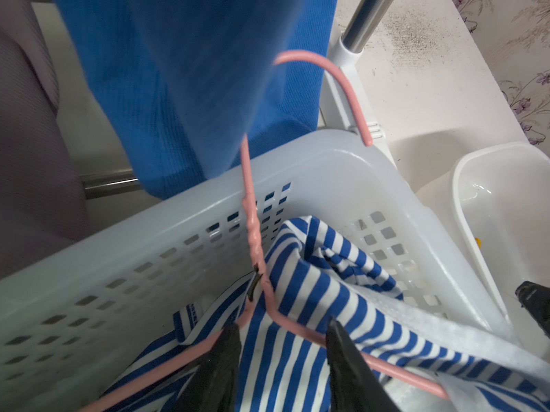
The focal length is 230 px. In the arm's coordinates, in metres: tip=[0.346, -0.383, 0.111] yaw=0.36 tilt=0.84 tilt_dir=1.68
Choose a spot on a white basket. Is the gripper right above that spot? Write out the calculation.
White basket: pixel (55, 328)
Where the gripper would land: (278, 329)
Gap right in the picture ≈ -0.091 m
Gap up in the picture ≈ 0.003 m
Picture right, in the arm's axes = (cos(yaw), sin(yaw)) = (cos(0.36), sin(0.36)) = (0.936, 0.352)
Picture up, in the arm's axes = (-sin(yaw), cos(yaw)) = (-0.352, 0.936)
Move = gap right × picture right + gap up × picture up = -0.091 × (0.936, 0.352) + 0.003 × (-0.352, 0.936) = (-0.086, -0.029) m
New position = tip + move = (0.346, -0.383) + (-0.086, -0.029) = (0.260, -0.412) m
Distance to move = √((-0.086)² + (-0.029)²) = 0.091 m
Lined up (within 0.02 m)? 0.091 ≥ 0.02, so no
